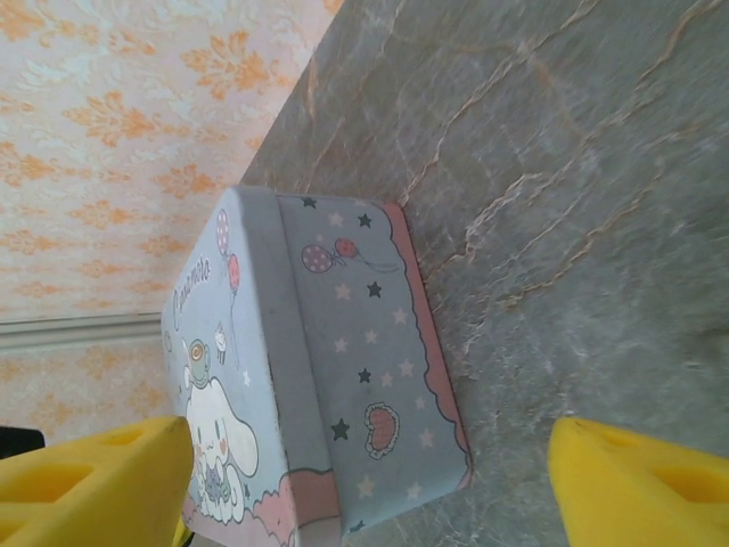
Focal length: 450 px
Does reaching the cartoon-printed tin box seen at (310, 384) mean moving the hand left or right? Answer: left
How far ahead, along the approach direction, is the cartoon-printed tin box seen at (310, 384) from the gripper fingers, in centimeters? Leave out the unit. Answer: 4.5
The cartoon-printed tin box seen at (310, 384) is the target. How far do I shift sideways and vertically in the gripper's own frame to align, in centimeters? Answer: 1.9 left; 2.4 down
